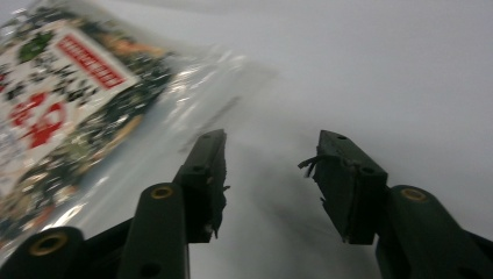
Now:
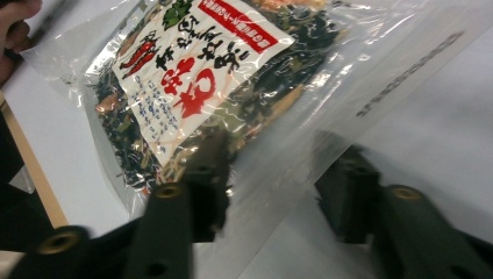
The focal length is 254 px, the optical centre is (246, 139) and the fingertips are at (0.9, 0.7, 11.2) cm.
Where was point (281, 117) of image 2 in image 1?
[122, 142]
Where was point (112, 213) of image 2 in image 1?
out of view
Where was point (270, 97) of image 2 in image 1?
[113, 126]
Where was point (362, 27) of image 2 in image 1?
[187, 73]
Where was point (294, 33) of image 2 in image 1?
[140, 74]
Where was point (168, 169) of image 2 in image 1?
[10, 199]
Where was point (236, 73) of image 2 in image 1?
[86, 106]
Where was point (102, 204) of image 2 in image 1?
out of view
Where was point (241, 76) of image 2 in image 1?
[90, 108]
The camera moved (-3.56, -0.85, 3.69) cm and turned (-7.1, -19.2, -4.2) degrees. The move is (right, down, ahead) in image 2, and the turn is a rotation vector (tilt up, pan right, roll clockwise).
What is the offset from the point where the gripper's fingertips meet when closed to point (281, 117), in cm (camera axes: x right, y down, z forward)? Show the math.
In image 1: (122, 142)
Lens distortion: small
Corrected for the turn = (122, 142) rotated by (7.1, 19.2, 4.2) degrees = (216, 106)
Parallax in x = 216 − 281 = -65 px
Pixels from centre = 216 − 246 = -30 px
Depth = (focal length × move right − pixels from centre × move ahead) / parallax = (254 × (-3.56) − (-30) × 3.69) / (-65) = (-904.24 − (-110.7)) / (-65) = -793.54 / (-65) = 12.2 cm
Right of the camera = (x − centre x) × depth / focal length = (281 − 246) × 12.2 / 254 = 1.7 cm
Down from the camera = (y − centre y) × depth / focal length = (117 − 139) × 12.2 / 254 = -1.1 cm
From the fingertips = (right, down, depth) − fingertips = (1.7, -1.1, 12.2) − (0.9, 0.7, 11.2) = (0.8, -1.8, 1.0) cm
Between the fingers? maybe
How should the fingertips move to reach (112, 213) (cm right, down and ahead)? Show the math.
In image 1: out of view, so can't triangulate
Estimated depth ≈ 16.2 cm
Right of the camera = (x − centre x) × depth / focal length = (112 − 246) × 16.2 / 254 = -8.5 cm
Down from the camera = (y − centre y) × depth / focal length = (213 − 139) × 16.2 / 254 = 4.7 cm
From the fingertips = (right, down, depth) − fingertips = (-8.5, 4.7, 16.2) − (0.9, 0.7, 11.2) = (-9.4, 4.0, 5.0) cm
Between the fingers? no
